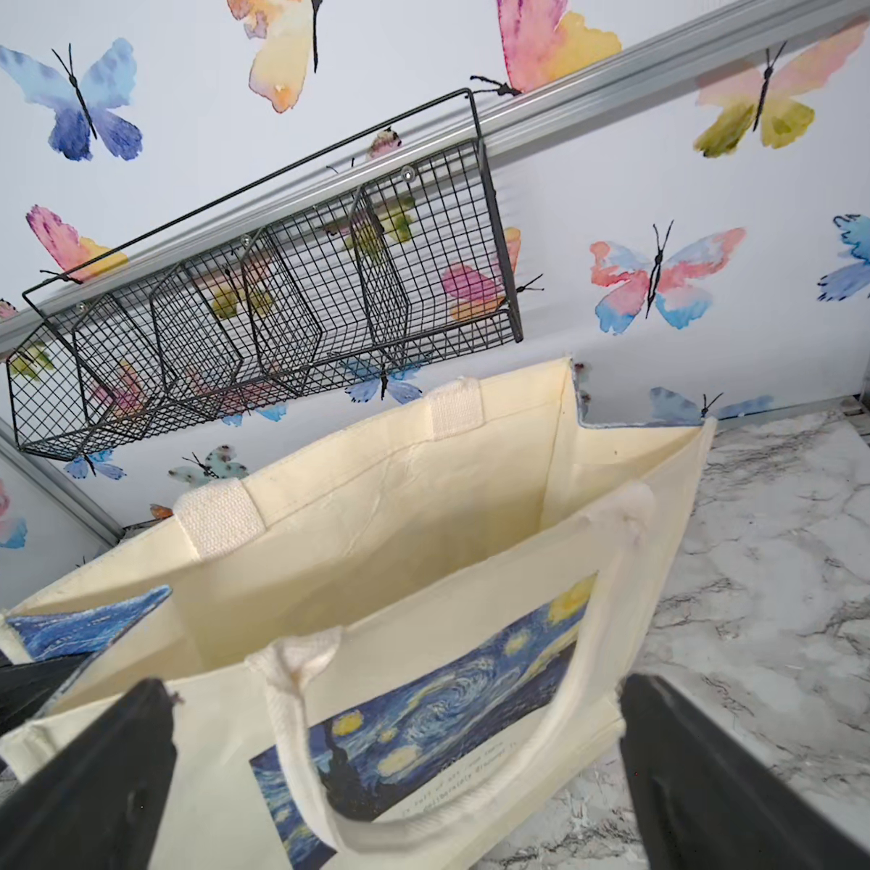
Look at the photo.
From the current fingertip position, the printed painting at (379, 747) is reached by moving 0.004 m to the left, 0.124 m down and 0.071 m forward.
